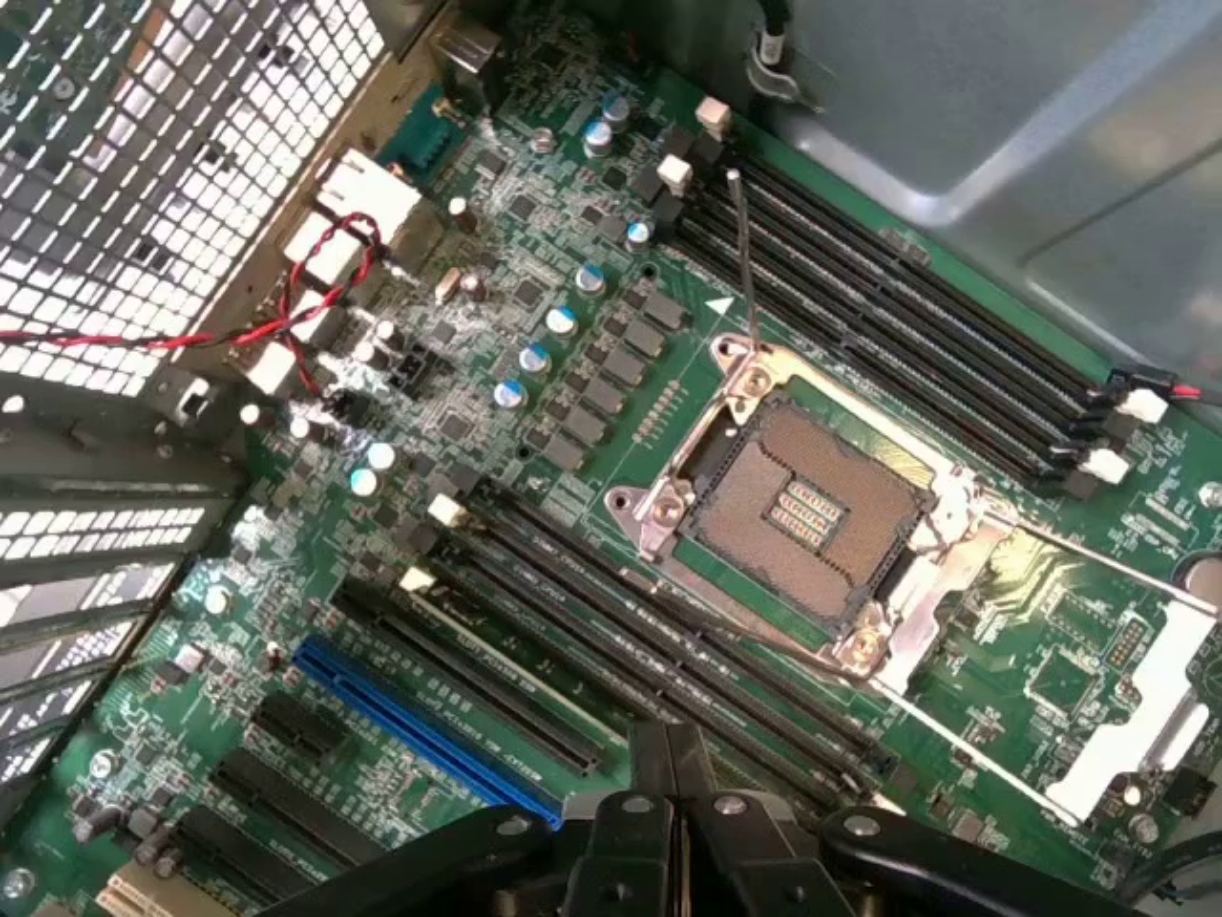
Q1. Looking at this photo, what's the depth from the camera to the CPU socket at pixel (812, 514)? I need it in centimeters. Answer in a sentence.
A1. From the viewpoint of this photo, the CPU socket at pixel (812, 514) is 22.5 cm away.

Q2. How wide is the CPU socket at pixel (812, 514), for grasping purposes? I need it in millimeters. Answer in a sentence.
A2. The physical width of the CPU socket at pixel (812, 514) comes out to 86 mm.

